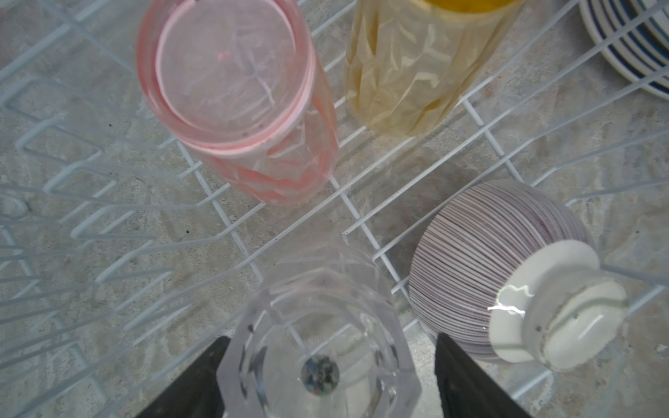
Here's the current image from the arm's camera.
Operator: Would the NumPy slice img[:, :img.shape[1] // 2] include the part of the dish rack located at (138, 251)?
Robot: yes
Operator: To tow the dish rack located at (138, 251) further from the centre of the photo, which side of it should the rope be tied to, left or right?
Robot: left
